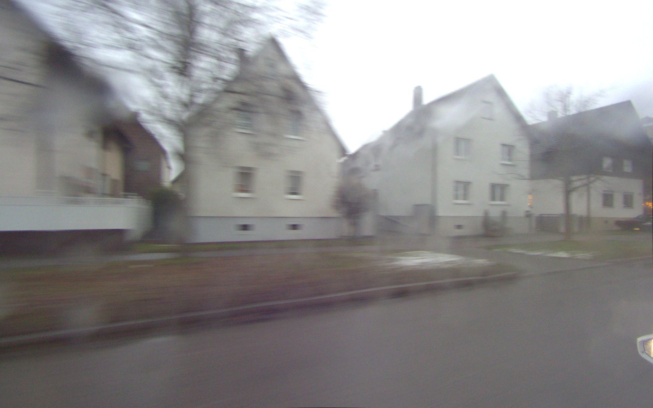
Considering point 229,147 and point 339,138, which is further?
point 339,138

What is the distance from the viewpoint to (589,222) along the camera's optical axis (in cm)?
2727

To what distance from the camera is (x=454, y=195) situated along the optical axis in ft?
69.5

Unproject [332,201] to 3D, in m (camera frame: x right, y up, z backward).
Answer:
(0.15, 0.27, -17.18)

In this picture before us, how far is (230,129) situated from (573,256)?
13.7m

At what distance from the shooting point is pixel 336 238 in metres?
14.5

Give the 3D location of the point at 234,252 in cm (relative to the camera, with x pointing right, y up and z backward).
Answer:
(-237, -112, -842)

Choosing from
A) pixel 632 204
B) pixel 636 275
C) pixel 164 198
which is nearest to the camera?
pixel 636 275

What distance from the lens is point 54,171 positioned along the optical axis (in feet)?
43.0

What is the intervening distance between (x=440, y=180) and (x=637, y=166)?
23.1 metres

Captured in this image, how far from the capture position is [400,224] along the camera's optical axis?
23.3m

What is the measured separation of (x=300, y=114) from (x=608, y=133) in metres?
15.9

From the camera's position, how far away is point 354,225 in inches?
712

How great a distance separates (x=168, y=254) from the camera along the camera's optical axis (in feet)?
25.6

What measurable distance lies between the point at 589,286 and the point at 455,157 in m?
15.3

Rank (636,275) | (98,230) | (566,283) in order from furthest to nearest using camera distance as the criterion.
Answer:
1. (98,230)
2. (636,275)
3. (566,283)

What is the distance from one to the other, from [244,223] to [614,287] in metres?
12.9

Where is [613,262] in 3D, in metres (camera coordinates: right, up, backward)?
(8.50, -1.62, -10.00)

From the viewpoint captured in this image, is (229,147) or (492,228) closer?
(229,147)

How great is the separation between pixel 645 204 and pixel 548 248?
36.8 meters

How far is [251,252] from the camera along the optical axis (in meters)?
8.57

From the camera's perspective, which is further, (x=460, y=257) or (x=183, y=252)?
(x=460, y=257)

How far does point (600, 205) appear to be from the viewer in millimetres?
28011
